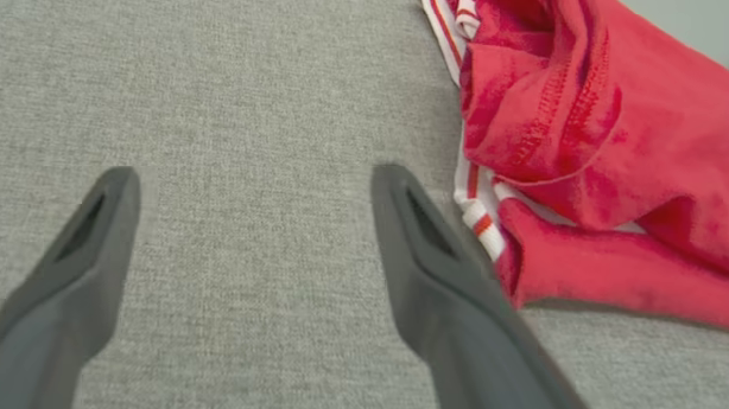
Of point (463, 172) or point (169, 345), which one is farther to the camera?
point (463, 172)

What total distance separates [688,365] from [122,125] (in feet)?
0.632

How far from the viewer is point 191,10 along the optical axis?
238 mm

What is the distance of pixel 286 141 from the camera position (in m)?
0.205

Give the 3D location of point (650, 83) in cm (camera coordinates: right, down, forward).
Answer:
(10.0, -4.4, 23.1)

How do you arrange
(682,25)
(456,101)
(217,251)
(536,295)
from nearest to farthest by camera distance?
(217,251) → (536,295) → (456,101) → (682,25)

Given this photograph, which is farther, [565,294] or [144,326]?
[565,294]

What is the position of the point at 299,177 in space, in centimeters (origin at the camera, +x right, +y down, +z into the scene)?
(-2.1, -0.9, 19.7)

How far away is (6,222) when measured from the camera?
14.8 centimetres

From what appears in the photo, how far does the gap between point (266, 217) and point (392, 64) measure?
0.109 meters

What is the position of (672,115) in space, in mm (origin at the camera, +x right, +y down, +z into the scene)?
(104, -32, 224)

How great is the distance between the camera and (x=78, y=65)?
0.192m

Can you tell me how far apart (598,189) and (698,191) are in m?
0.032

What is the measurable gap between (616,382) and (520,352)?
13.1 cm

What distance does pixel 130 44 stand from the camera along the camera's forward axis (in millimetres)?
209

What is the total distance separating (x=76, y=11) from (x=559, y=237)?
0.193 meters

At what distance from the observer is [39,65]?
0.612ft

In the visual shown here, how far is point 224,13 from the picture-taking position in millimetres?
243

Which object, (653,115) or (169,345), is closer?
(169,345)

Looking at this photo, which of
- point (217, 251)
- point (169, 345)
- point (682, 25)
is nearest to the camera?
point (169, 345)

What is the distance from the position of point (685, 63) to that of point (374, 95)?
0.126 meters

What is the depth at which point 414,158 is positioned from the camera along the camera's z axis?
0.730 ft

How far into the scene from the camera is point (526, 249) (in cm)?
18.9
